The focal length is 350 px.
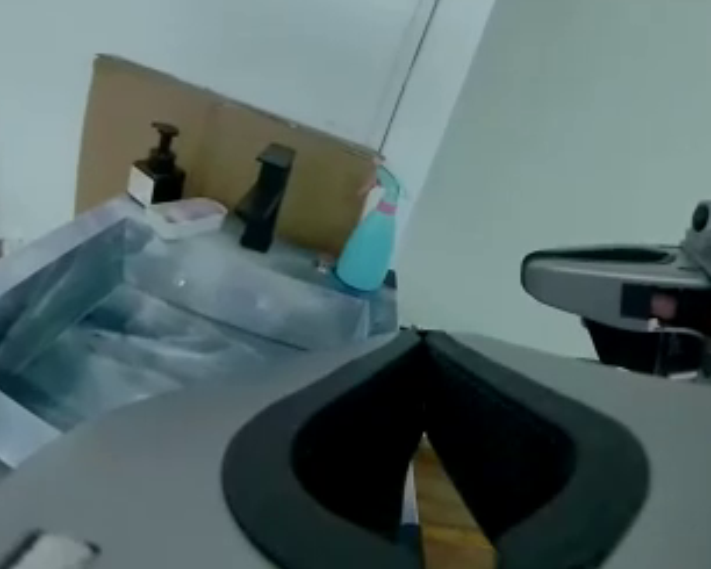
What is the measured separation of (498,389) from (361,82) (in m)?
0.581

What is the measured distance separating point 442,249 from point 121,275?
28.27 inches

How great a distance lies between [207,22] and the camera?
1.596ft

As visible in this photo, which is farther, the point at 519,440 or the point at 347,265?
the point at 347,265

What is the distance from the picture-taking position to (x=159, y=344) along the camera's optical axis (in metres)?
0.524

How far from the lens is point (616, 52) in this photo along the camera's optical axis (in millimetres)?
596

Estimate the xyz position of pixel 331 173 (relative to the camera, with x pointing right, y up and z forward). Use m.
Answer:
(-0.046, 0.191, 0.594)

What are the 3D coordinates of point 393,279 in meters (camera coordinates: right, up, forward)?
(0.069, 0.007, 0.648)

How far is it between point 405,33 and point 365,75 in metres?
0.102

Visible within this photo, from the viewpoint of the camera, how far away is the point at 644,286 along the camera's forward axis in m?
0.149

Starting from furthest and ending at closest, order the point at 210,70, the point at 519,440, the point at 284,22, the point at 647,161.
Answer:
the point at 647,161 > the point at 210,70 > the point at 284,22 > the point at 519,440

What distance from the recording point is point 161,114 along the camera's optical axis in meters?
0.565

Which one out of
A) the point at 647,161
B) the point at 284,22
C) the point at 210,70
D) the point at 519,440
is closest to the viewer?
the point at 519,440

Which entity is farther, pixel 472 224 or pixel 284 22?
pixel 472 224

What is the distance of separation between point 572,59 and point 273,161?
0.756m

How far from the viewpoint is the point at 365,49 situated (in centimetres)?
50.0

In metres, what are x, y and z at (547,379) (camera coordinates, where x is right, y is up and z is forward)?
(0.044, -0.025, 0.080)

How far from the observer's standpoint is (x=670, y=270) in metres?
0.147

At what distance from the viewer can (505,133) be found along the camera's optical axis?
29.14 inches

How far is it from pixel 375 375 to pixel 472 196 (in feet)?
2.719

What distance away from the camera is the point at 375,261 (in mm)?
572

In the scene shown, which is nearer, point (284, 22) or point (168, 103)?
point (284, 22)

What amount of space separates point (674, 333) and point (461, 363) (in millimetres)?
156
